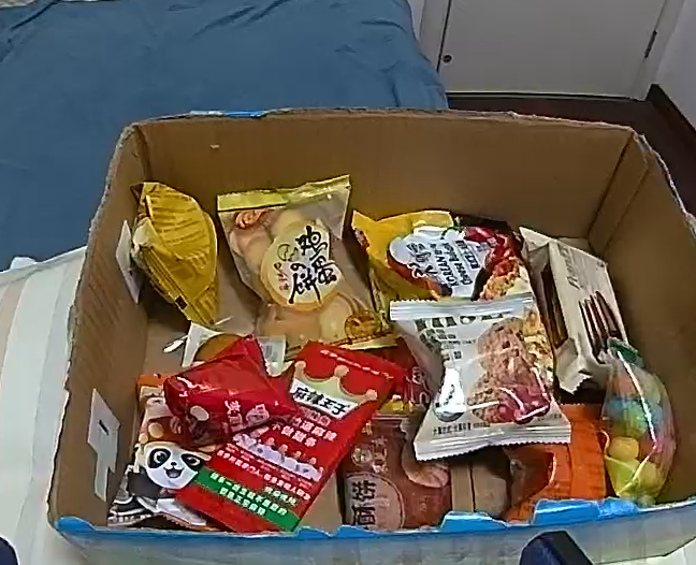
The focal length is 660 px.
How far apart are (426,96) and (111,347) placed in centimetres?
138.7

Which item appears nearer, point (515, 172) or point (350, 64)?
point (515, 172)

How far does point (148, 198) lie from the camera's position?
0.41 metres

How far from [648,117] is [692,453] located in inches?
90.00

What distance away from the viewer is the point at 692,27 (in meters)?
2.03

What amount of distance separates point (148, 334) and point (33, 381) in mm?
85

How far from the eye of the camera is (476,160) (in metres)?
0.45

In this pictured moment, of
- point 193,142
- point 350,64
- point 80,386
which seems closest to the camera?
point 80,386

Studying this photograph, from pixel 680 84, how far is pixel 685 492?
2.29 m

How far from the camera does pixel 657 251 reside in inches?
16.22

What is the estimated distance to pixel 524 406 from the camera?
344 mm

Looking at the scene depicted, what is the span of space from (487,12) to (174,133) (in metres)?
2.04

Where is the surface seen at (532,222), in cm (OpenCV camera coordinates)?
(14.3, -4.7, 49.4)

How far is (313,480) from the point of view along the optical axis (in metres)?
0.33

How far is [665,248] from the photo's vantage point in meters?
0.40

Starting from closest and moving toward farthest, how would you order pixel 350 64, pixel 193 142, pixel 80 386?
pixel 80 386 < pixel 193 142 < pixel 350 64

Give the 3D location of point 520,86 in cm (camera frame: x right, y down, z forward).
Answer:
(66.7, -74.8, 237.9)

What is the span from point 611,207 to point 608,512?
10.65 inches

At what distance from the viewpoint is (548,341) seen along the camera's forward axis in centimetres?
41.2

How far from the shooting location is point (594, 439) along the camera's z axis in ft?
1.19

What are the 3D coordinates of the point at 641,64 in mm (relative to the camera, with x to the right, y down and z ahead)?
(1152, -850, 2279)

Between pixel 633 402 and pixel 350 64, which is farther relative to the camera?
pixel 350 64
